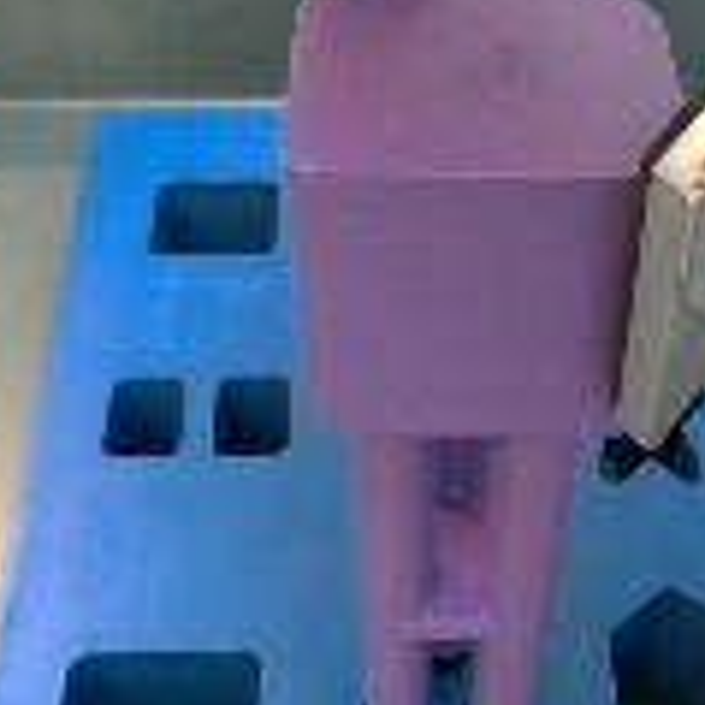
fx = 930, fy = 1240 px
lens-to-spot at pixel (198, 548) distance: 26.4 centimetres
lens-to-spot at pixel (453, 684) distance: 24.1 centimetres
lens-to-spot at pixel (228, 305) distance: 31.1 centimetres
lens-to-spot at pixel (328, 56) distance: 12.9 centimetres
